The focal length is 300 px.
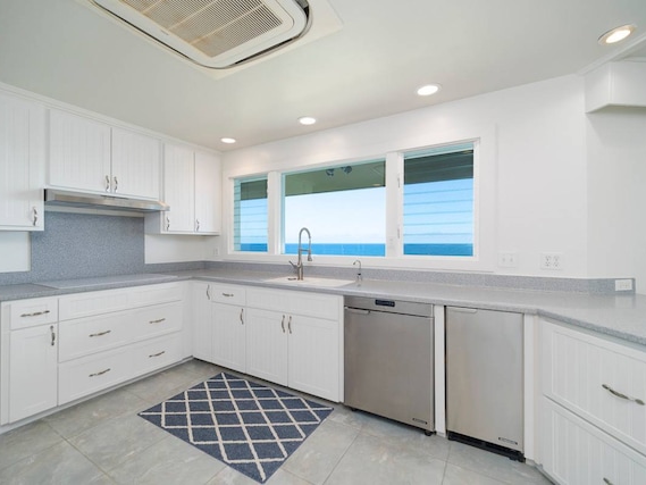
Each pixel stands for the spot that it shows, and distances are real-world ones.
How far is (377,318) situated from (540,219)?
51.9 inches

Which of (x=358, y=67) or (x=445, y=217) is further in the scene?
(x=445, y=217)

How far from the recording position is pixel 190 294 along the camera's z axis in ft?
10.1

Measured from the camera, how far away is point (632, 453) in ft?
3.99

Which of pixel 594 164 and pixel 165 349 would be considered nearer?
pixel 594 164

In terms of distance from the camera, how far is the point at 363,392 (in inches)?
83.9

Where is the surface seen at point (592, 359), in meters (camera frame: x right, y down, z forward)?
(1.22, 0.53, 1.39)

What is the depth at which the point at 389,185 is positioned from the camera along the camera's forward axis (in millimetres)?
2662

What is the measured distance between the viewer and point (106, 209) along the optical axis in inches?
113

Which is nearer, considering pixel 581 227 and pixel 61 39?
pixel 61 39

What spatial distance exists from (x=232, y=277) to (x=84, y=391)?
1.40 m

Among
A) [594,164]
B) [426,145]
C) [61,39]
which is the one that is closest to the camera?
[61,39]

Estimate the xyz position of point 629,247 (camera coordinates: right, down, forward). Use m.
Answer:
(2.00, 0.03, 1.99)

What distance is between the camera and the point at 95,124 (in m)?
2.55

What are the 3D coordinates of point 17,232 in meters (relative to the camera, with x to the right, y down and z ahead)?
(-2.42, -0.08, 2.29)

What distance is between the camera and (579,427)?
1434 millimetres

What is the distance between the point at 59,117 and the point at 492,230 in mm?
3471

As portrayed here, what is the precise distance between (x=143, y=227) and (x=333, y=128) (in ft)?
7.53

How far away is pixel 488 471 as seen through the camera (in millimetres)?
1642

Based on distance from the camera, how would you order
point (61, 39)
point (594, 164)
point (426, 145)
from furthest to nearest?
point (426, 145), point (594, 164), point (61, 39)

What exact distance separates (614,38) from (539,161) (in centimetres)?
71

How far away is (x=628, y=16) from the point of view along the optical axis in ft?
4.84

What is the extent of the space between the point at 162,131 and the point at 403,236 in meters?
2.62
